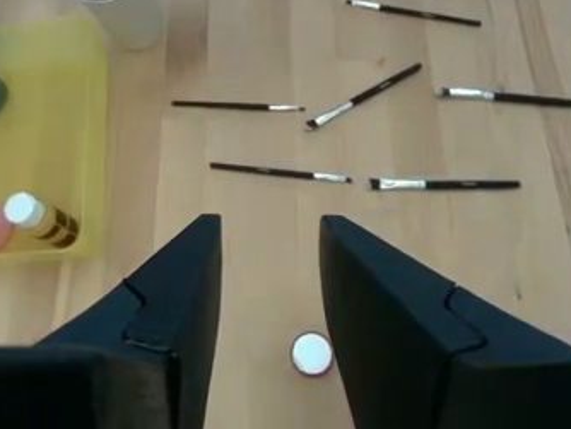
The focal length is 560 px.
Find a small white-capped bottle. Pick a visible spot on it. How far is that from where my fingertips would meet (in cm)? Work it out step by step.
Where the fingertips would meet: at (268, 239), depth ≈ 11.0 cm
Small white-capped bottle: at (310, 354), depth ≈ 38.9 cm
Forward = object depth − fingertip depth = 38.9 − 11.0 = 27.9 cm
Right of the fingertips ≈ 5.6 cm
Down from the fingertips ≈ 13.1 cm
Straight-line distance = √(forward² + right² + down²) = √(27.9² + 5.6² + 13.1²) = 31.3 cm
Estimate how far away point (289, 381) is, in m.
0.47
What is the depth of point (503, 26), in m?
0.57
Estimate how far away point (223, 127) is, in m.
0.58
